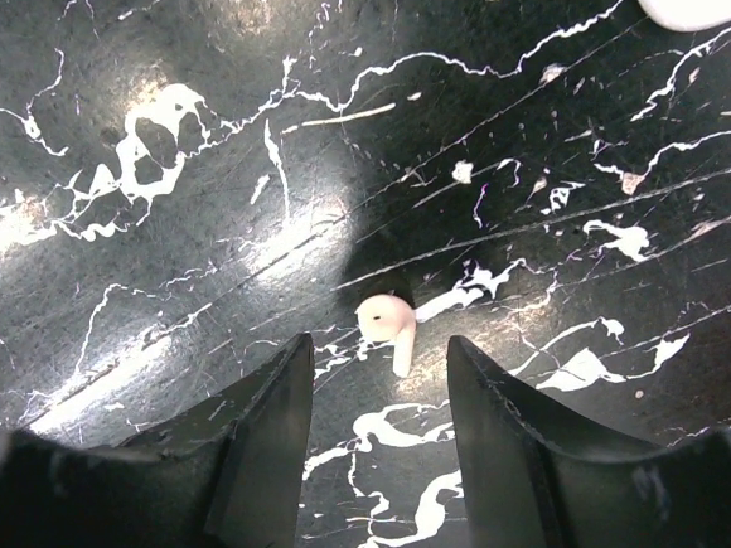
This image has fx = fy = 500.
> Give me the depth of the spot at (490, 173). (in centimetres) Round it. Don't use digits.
fifteen centimetres
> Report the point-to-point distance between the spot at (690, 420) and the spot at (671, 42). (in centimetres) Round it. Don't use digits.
twelve centimetres
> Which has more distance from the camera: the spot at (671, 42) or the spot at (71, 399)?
the spot at (71, 399)
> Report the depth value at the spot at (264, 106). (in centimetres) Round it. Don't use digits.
fifteen centimetres
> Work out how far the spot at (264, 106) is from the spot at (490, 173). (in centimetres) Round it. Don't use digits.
seven centimetres
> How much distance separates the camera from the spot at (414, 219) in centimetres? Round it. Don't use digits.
sixteen centimetres
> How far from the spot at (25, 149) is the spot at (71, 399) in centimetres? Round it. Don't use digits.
ten centimetres
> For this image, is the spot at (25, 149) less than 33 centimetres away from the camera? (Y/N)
Y
